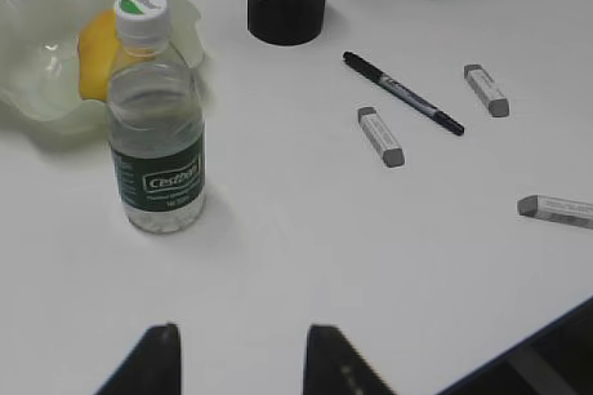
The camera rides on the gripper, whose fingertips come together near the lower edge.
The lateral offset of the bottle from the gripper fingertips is 4.7 cm left.
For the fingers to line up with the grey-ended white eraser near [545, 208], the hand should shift 22.3 cm right.
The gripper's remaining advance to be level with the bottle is 27.7 cm.
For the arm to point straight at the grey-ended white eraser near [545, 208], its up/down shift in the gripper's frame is 9.3 cm down.
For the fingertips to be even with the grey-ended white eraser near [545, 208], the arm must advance 32.7 cm.
